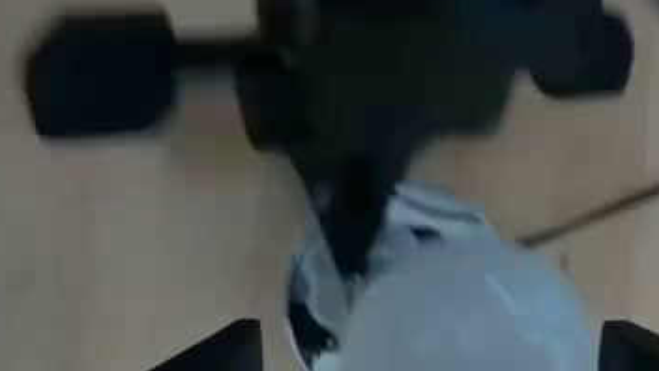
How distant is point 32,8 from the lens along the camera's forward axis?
264 millimetres

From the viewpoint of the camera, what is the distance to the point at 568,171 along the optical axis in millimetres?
264

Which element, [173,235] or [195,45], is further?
[173,235]

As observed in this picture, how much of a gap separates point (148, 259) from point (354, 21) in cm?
16.8

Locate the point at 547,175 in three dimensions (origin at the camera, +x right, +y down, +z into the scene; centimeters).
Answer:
(9.7, -0.4, 26.4)

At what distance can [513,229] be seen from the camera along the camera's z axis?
263mm

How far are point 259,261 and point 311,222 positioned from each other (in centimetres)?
2.8

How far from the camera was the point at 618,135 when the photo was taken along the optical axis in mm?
265

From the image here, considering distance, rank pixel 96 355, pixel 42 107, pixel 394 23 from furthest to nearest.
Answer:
pixel 96 355, pixel 42 107, pixel 394 23

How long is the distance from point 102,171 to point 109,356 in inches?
3.06

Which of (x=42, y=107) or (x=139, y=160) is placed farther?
(x=139, y=160)

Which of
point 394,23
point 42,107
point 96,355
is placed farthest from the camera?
point 96,355

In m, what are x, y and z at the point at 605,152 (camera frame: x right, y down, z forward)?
(0.123, -0.015, 0.265)

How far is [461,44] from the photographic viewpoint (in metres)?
0.135

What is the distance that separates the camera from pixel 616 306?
0.859 ft

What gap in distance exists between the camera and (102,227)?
260 mm

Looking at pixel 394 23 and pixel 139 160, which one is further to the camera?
pixel 139 160

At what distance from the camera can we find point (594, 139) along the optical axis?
265 millimetres

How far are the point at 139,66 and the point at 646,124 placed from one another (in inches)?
8.44

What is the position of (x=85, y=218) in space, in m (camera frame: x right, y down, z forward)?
(-0.101, 0.014, 0.260)

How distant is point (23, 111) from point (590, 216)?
0.246 metres

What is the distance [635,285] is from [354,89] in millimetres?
193

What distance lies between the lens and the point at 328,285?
0.233m
